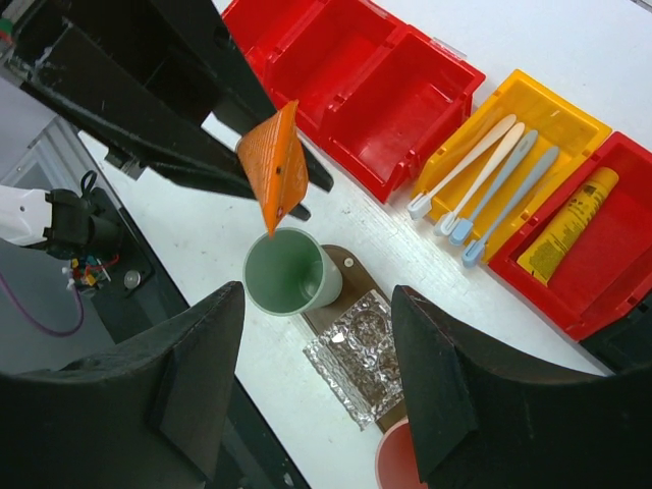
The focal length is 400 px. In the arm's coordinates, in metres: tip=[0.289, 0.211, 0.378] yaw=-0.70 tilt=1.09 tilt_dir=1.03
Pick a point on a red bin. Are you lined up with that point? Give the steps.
Red bin: at (621, 256)
Spot straight below the gripper: (407, 316)
Offset right in the picture: about 0.239 m
Offset up in the picture: about 0.064 m
Picture right, in the arm's axes = (cos(yaw), sin(yaw)) = (cos(-0.70), sin(-0.70)) = (0.765, -0.644)
Picture up, in the arm's axes = (-sin(yaw), cos(yaw)) = (0.644, 0.765)
Move = offset right * picture right + offset up * picture up = 0.239 * (0.765, -0.644) + 0.064 * (0.644, 0.765) = (0.224, -0.105) m
New position = tip + move = (0.289, 0.211) + (0.224, -0.105) = (0.513, 0.106) m
Length of the move = sqrt(0.224^2 + (-0.105)^2) = 0.247 m
Lined up (within 0.02 m)? 0.247 >= 0.02, so no
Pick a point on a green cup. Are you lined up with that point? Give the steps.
Green cup: at (290, 269)
Spot straight below the gripper: (407, 316)
Offset right in the picture: about -0.135 m
Offset up in the picture: about 0.056 m
Picture right, in the arm's axes = (cos(yaw), sin(yaw)) = (cos(-0.70), sin(-0.70)) = (0.765, -0.644)
Picture up, in the arm's axes = (-sin(yaw), cos(yaw)) = (0.644, 0.765)
Move = offset right * picture right + offset up * picture up = -0.135 * (0.765, -0.644) + 0.056 * (0.644, 0.765) = (-0.067, 0.130) m
New position = tip + move = (0.289, 0.211) + (-0.067, 0.130) = (0.222, 0.341) m
Length of the move = sqrt((-0.067)^2 + 0.130^2) = 0.146 m
Lined up (within 0.02 m)? 0.146 >= 0.02, so no
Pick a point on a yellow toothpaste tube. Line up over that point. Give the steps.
Yellow toothpaste tube: at (571, 225)
Spot straight below the gripper: (407, 316)
Offset right in the picture: about 0.182 m
Offset up in the picture: about 0.094 m
Picture right, in the arm's axes = (cos(yaw), sin(yaw)) = (cos(-0.70), sin(-0.70)) = (0.765, -0.644)
Picture up, in the arm's axes = (-sin(yaw), cos(yaw)) = (0.644, 0.765)
Move = offset right * picture right + offset up * picture up = 0.182 * (0.765, -0.644) + 0.094 * (0.644, 0.765) = (0.200, -0.045) m
New position = tip + move = (0.289, 0.211) + (0.200, -0.045) = (0.489, 0.166) m
Length of the move = sqrt(0.200^2 + (-0.045)^2) = 0.205 m
Already lined up (within 0.02 m)? 0.205 >= 0.02, so no
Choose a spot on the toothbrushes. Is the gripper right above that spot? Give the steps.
Toothbrushes: at (479, 178)
Spot straight below the gripper: (407, 316)
Offset right in the picture: about 0.092 m
Offset up in the picture: about 0.157 m
Picture right, in the arm's axes = (cos(yaw), sin(yaw)) = (cos(-0.70), sin(-0.70)) = (0.765, -0.644)
Picture up, in the arm's axes = (-sin(yaw), cos(yaw)) = (0.644, 0.765)
Move = offset right * picture right + offset up * picture up = 0.092 * (0.765, -0.644) + 0.157 * (0.644, 0.765) = (0.171, 0.061) m
New position = tip + move = (0.289, 0.211) + (0.171, 0.061) = (0.460, 0.272) m
Length of the move = sqrt(0.171^2 + 0.061^2) = 0.182 m
Lined up (within 0.02 m)? 0.182 >= 0.02, so no
